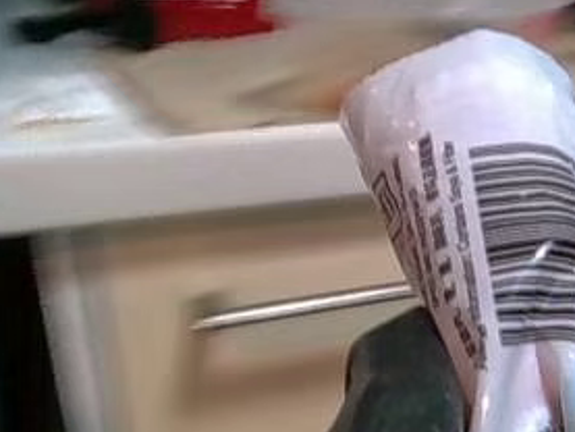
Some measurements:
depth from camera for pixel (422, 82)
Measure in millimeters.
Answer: It's 92 millimeters away.
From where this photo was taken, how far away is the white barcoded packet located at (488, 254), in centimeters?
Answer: Roughly 8 centimeters.
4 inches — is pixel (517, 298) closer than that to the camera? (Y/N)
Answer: Y
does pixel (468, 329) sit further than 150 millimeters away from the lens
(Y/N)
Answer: N
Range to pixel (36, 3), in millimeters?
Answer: I'd say 930 millimeters.
